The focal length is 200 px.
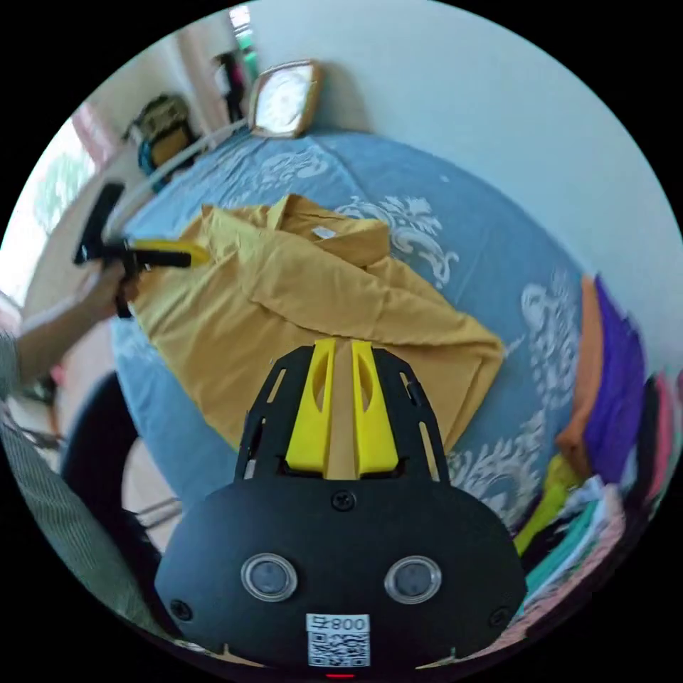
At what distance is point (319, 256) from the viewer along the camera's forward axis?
357 millimetres

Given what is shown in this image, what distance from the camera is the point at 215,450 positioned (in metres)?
0.303

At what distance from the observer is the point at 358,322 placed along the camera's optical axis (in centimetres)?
34.1

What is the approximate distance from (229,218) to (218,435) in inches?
21.17

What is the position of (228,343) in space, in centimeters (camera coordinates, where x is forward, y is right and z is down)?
(34.6, -22.4, -1.0)

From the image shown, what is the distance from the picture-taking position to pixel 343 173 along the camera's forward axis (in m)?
0.495

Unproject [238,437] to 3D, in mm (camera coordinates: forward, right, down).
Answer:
(292, -182, 153)

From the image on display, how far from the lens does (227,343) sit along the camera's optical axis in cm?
34.6

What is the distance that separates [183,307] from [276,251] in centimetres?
26.4

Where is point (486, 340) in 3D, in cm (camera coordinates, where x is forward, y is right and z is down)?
(31.0, 25.9, -1.4)

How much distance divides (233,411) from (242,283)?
0.262 metres

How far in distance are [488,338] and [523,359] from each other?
13.9cm

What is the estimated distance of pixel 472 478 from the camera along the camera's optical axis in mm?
279

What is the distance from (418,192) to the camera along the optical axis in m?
0.456

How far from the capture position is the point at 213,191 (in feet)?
1.831

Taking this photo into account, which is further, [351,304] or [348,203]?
[348,203]

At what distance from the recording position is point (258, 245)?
0.385 m

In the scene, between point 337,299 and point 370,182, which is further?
point 370,182

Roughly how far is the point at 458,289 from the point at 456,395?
22.7cm

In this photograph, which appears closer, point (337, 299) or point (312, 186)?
point (337, 299)

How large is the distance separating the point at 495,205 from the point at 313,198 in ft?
1.920
